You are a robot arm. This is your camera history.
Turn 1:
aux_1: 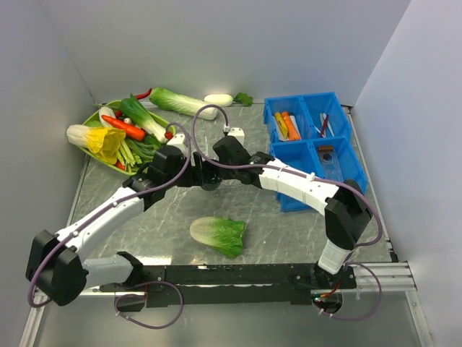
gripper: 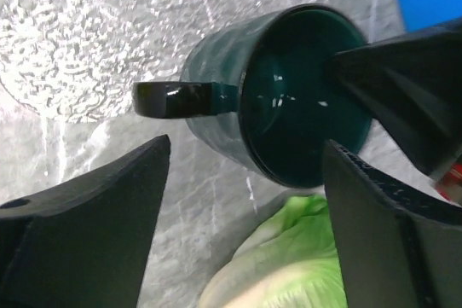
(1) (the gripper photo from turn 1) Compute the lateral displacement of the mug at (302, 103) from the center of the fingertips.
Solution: 1.3 in right
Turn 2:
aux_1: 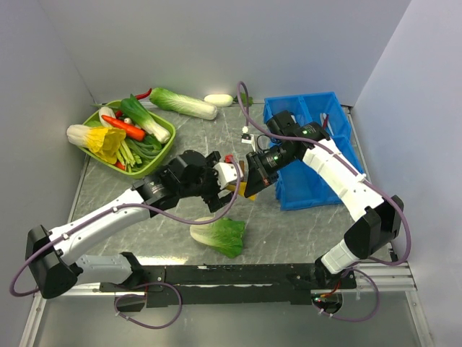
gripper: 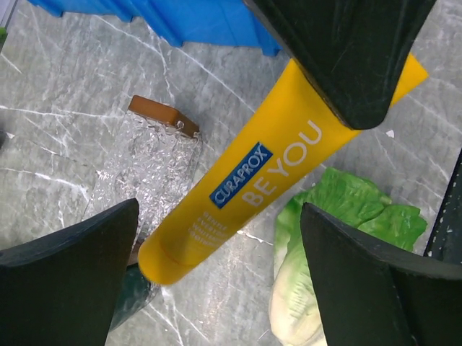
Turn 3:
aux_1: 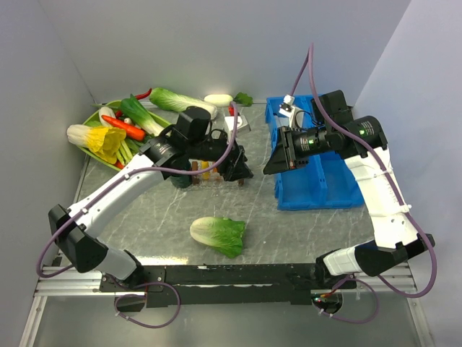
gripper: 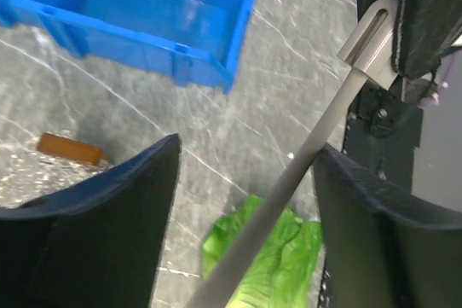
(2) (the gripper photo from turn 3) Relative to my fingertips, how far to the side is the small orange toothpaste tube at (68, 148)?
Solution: 7.2 in left
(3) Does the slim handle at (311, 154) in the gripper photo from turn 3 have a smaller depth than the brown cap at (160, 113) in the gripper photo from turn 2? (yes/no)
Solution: yes
